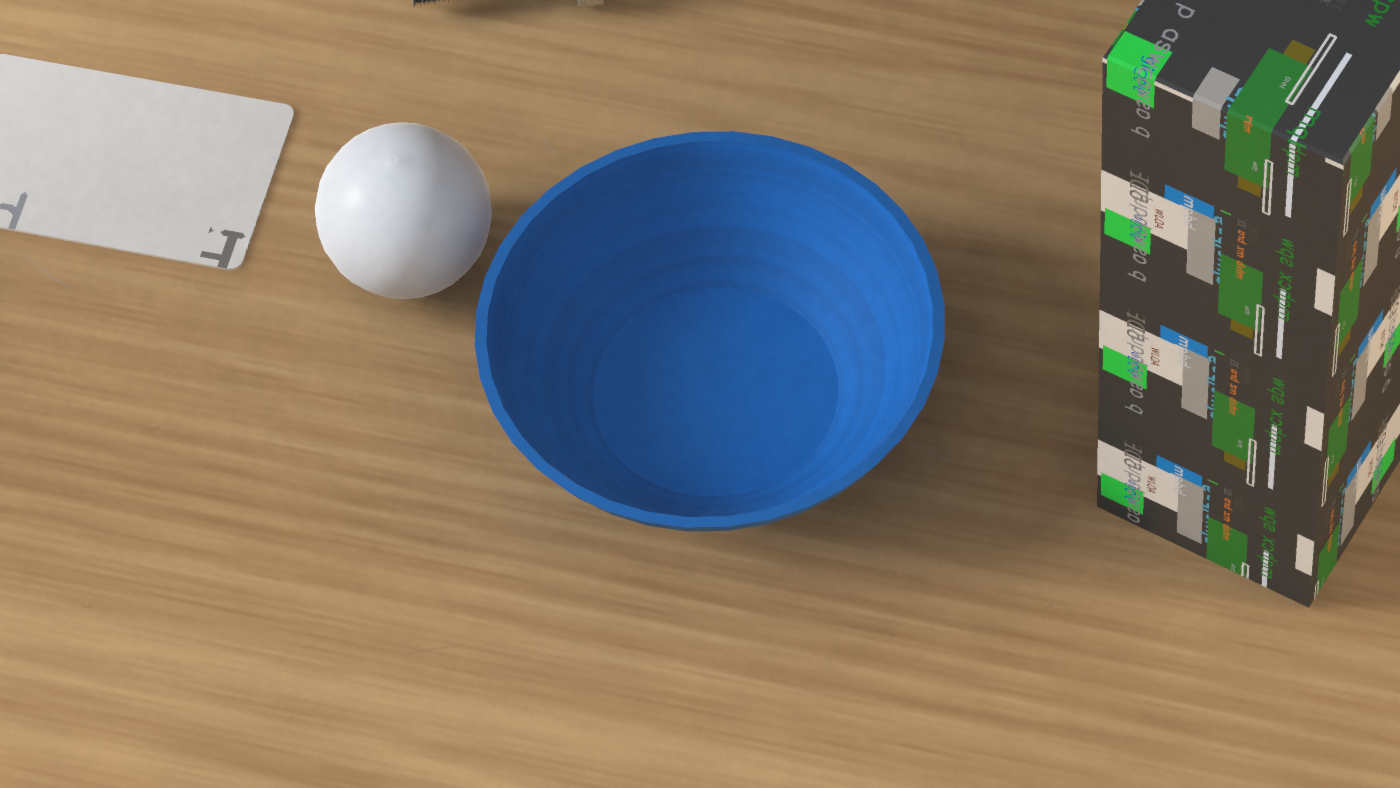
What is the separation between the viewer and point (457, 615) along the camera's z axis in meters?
1.389

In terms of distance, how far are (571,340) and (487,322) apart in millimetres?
34

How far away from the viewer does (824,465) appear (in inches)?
54.95

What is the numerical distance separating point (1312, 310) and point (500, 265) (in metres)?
0.236

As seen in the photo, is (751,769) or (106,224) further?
(106,224)

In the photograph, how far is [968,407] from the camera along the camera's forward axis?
141.3cm

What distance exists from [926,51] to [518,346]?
5.92 inches

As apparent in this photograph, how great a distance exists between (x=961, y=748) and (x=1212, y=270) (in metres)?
0.155

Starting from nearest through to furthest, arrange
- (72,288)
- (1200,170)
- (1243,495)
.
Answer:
(1200,170) → (1243,495) → (72,288)

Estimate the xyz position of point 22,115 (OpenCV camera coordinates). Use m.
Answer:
(-0.182, -0.075, 1.478)

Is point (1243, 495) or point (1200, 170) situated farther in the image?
point (1243, 495)

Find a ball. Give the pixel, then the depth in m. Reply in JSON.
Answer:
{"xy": [403, 210], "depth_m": 1.405}

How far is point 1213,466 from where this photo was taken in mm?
1346

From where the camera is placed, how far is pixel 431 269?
4.636 ft

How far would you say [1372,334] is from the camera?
4.288 feet

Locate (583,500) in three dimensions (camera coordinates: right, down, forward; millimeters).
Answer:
(-29, 27, 1369)

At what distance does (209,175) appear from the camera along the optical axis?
1.464 m

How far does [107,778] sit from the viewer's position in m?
1.370
